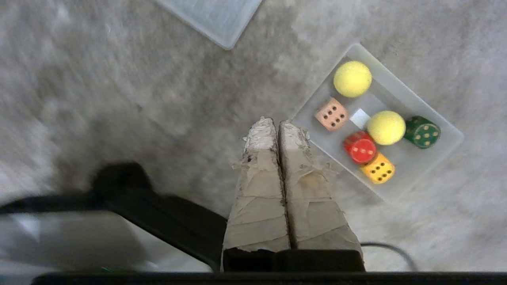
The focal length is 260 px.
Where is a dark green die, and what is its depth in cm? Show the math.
Location: (423, 131)
Edges: (413, 143), (428, 120)
Span in the image = sqrt((428 - 413)**2 + (143 - 120)**2) = 27 px
Physical span ~ 4.7 cm
Distance = focal length * physical span / span in the image = 260 * 4.7 / 27 = 45.3 cm
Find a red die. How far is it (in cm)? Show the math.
Location: (359, 147)
Edges: (352, 134), (369, 161)
Span in the image = sqrt((369 - 352)**2 + (161 - 134)**2) = 32 px
Physical span ~ 5.9 cm
Distance = focal length * physical span / span in the image = 260 * 5.9 / 32 = 47.9 cm
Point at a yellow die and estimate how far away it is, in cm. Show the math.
Location: (377, 169)
Edges: (370, 160), (388, 179)
Span in the image = sqrt((388 - 370)**2 + (179 - 160)**2) = 26 px
Physical span ~ 5.2 cm
Distance = focal length * physical span / span in the image = 260 * 5.2 / 26 = 52.0 cm
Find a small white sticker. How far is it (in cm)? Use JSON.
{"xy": [359, 118], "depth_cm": 50.5}
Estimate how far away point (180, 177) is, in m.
0.570
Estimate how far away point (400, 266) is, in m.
0.590
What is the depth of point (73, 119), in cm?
55.6
